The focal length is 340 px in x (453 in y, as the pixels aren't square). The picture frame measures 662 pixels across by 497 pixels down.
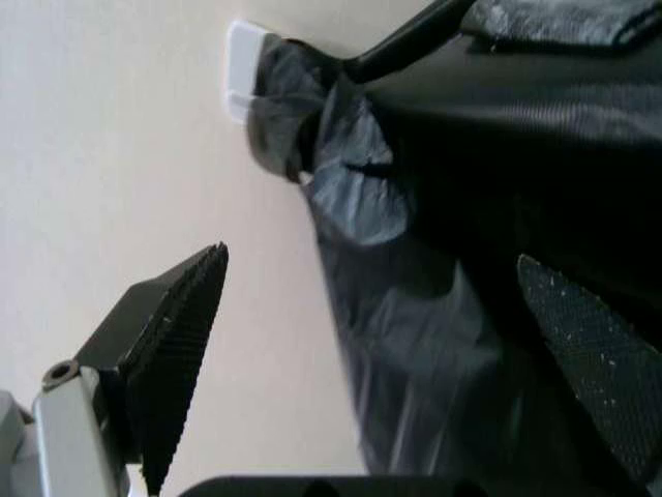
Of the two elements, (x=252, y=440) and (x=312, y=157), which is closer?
(x=312, y=157)

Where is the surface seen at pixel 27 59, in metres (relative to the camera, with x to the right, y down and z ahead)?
(-0.266, -0.126, 0.293)

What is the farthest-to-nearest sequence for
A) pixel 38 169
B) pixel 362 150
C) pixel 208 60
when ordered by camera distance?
pixel 38 169 > pixel 208 60 > pixel 362 150

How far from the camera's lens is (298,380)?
13.21 inches

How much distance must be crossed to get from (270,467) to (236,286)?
196 mm

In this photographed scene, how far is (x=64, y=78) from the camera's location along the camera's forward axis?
0.29 meters

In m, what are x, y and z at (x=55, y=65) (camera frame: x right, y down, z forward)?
(-0.237, -0.120, 0.288)

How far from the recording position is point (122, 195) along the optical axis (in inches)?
12.61

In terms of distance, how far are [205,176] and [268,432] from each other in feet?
0.75

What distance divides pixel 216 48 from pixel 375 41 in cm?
11.5

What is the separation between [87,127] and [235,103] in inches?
6.36

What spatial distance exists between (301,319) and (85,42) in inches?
9.80

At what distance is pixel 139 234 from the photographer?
1.088 ft

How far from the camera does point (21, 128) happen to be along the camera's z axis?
31.8 cm

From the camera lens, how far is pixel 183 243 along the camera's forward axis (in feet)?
1.04

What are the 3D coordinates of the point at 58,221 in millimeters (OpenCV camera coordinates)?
(-292, -24, 359)

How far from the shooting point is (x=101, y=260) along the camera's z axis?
1.174 feet

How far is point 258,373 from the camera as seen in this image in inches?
13.86

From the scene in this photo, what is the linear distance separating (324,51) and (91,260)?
0.31m

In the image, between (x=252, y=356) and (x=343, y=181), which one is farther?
(x=252, y=356)

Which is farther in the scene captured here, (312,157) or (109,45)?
(109,45)

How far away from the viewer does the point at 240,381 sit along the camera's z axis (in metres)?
0.37

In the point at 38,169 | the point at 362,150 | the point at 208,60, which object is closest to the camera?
the point at 362,150
